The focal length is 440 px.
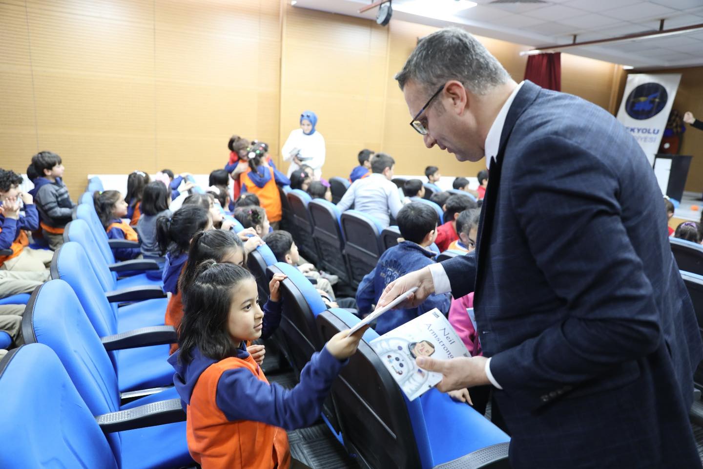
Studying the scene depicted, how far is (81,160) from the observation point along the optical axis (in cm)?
579

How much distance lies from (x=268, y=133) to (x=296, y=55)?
125 cm

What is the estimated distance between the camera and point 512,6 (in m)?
6.30

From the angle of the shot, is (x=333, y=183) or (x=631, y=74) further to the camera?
(x=631, y=74)

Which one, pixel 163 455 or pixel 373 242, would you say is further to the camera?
pixel 373 242

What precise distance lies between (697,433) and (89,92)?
6.84 meters

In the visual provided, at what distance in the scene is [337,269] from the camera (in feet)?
12.4

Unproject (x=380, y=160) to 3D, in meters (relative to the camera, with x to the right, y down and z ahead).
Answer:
(0.30, -0.79, 4.68)

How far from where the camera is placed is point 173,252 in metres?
2.21

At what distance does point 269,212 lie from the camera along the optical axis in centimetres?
461

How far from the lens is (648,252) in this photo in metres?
0.73

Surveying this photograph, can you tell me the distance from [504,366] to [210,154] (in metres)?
6.42

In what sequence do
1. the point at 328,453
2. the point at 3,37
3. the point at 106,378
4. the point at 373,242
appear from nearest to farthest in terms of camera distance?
the point at 106,378
the point at 328,453
the point at 373,242
the point at 3,37

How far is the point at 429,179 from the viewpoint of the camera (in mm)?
7188

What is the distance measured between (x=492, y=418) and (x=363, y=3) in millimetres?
6181

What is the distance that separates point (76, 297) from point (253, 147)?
3552 mm

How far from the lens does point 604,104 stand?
1060 centimetres

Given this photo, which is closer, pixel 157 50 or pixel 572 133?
pixel 572 133

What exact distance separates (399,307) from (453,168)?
800 centimetres

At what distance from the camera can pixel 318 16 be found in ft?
22.3

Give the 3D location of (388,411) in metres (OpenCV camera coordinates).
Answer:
(0.09, 0.43, 1.08)

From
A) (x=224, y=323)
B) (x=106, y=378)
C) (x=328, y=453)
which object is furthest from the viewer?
(x=328, y=453)

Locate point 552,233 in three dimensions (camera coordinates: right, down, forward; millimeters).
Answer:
(304, -1, 664)
